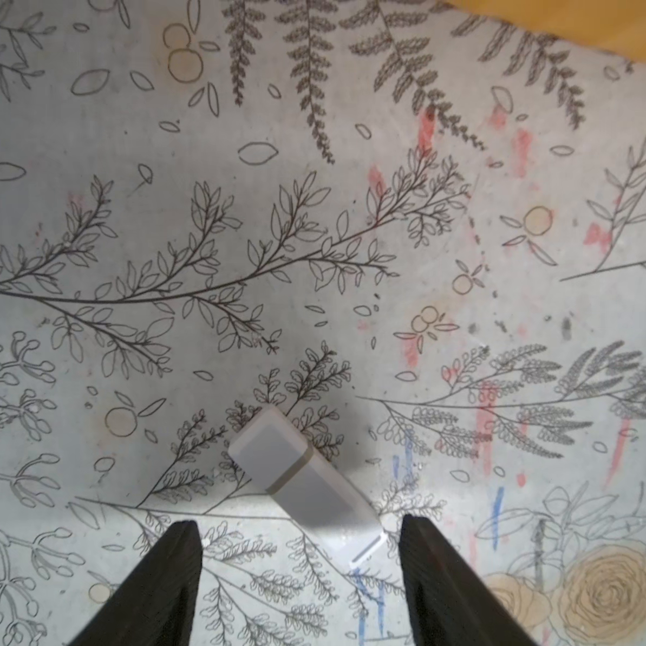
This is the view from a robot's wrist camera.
The in-plane displacement between the gripper axis and the white flash drive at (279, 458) amounts to 0.4 cm left and 1.0 cm up.
The axial distance from the jaws to the white flash drive is 1.4 cm.
